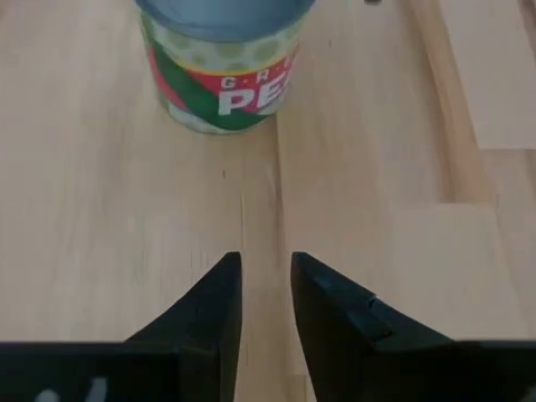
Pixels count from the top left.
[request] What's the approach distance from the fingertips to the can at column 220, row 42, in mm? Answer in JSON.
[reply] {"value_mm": 24}
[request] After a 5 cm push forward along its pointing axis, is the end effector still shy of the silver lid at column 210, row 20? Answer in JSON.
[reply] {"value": false}
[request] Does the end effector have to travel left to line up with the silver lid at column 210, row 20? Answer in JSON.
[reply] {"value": true}
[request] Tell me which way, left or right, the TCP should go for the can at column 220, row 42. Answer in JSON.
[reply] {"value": "left"}
